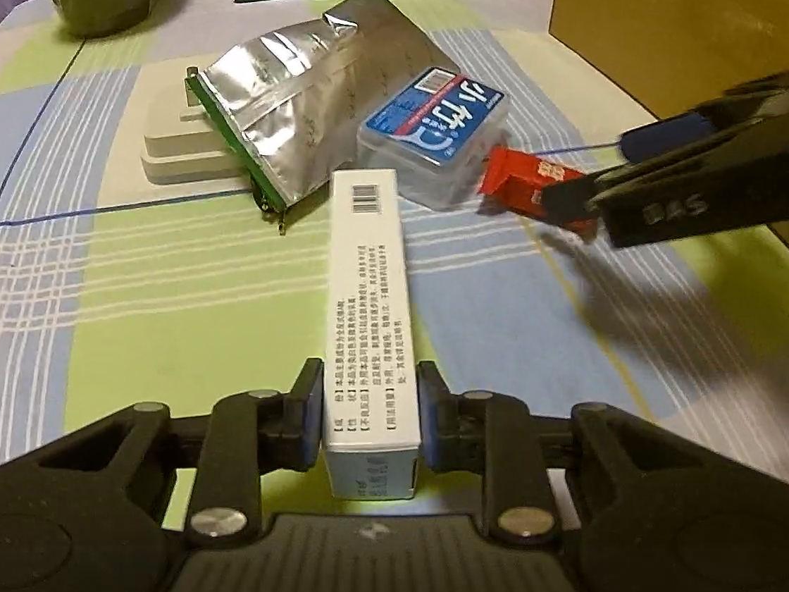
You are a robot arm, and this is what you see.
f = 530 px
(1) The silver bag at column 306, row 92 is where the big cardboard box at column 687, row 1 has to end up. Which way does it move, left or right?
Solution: left
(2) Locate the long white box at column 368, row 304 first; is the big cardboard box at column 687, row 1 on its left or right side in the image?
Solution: right
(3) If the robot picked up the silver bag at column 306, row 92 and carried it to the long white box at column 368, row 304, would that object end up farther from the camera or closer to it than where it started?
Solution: closer
